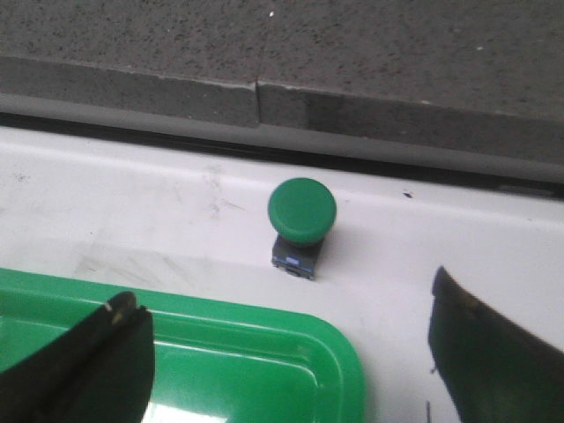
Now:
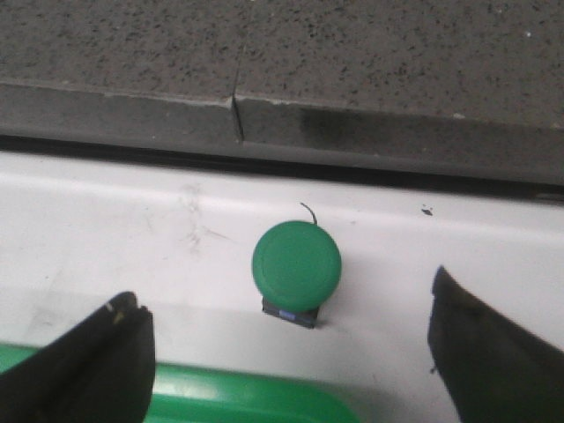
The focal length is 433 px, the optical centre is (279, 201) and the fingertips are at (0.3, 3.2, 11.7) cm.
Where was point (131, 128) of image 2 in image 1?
[174, 108]
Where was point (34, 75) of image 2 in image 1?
[104, 60]
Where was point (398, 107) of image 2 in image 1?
[381, 95]
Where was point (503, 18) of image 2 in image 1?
[461, 36]
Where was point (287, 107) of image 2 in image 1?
[297, 92]
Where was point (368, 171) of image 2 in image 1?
[362, 162]
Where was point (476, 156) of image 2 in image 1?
[442, 138]
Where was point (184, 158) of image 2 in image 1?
[209, 144]
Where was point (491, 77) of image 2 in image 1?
[450, 77]
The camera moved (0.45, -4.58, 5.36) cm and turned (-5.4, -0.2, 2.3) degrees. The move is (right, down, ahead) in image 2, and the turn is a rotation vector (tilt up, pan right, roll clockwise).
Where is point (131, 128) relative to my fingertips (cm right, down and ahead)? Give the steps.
Match in image 1: (174, 108)
Lens distortion: small
With the camera's turn undone = (174, 108) rotated by (5.4, 0.2, -2.3) degrees = (168, 69)
Disparity in y = 69 - 128 = -59 px
Pixels from centre = 69 - 201 = -132 px
Depth = (focal length * move down - pixels from centre * move ahead) / disparity = (433 * (-4.58) - (-132) * 5.36) / (-59) = (-1983.14 - (-707.52)) / (-59) = -1275.62 / (-59) = 21.6 cm
Right of the camera = (x - centre x) * depth / focal length = (131 - 279) * 21.6 / 433 = -7.4 cm
Down from the camera = (y - centre y) * depth / focal length = (128 - 201) * 21.6 / 433 = -3.6 cm
From the fingertips = (right, down, depth) - fingertips = (-7.4, -3.6, 21.6) - (0.3, 3.2, 11.7) = (-7.7, -6.8, 9.9) cm
Between the fingers? no
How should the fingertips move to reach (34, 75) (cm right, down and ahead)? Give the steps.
Match in image 1: (104, 60)
Lens distortion: small
With the camera's turn undone = (104, 60) rotated by (5.4, 0.2, -2.3) degrees = (93, 21)
Disparity in x = 93 - 34 = 59 px
Pixels from centre = 93 - 279 = -186 px
Depth = (focal length * move right - pixels from centre * move ahead) / disparity = (433 * 0.45 - (-186) * 5.36) / 59 = (194.85 - (-996.96)) / 59 = 1191.81 / 59 = 20.2 cm
Right of the camera ~ -11.3 cm
Down from the camera ~ -5.8 cm
From the fingertips = (right, down, depth) - fingertips = (-11.3, -5.8, 20.2) - (0.3, 3.2, 11.7) = (-11.6, -9.0, 8.5) cm
Between the fingers? no
